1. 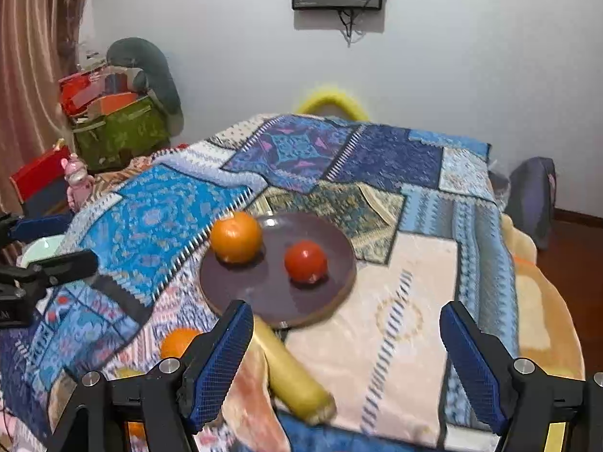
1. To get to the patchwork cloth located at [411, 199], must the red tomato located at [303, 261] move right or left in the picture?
Right
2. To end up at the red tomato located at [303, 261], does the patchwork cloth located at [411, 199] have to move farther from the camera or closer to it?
Closer
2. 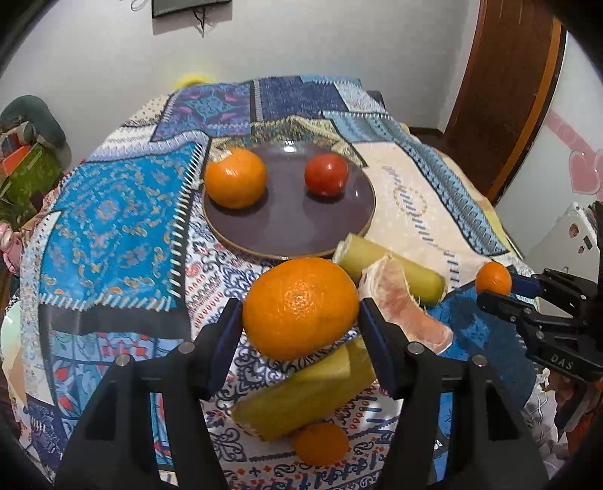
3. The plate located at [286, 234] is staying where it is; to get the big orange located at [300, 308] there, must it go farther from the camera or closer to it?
Farther
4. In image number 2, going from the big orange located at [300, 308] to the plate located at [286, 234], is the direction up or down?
Up
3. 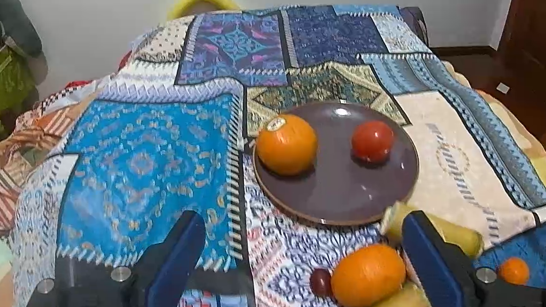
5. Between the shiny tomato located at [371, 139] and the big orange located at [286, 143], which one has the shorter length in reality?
The shiny tomato
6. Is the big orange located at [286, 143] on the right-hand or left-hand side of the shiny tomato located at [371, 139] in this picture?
Left
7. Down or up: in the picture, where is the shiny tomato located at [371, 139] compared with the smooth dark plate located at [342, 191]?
Up
